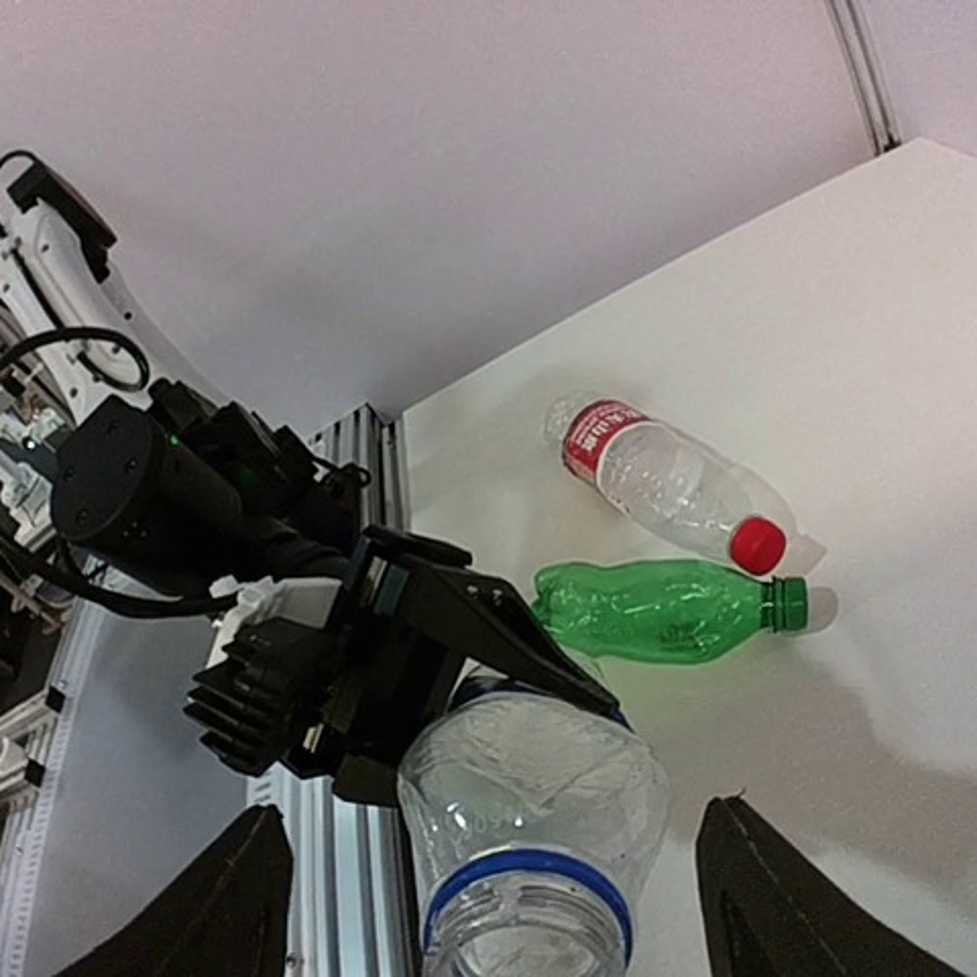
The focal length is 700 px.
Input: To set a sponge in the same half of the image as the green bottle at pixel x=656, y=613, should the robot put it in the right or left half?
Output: Right.
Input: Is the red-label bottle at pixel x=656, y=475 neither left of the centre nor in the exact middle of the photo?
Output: Yes.
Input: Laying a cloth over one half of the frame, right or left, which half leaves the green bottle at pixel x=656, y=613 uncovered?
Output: Left.
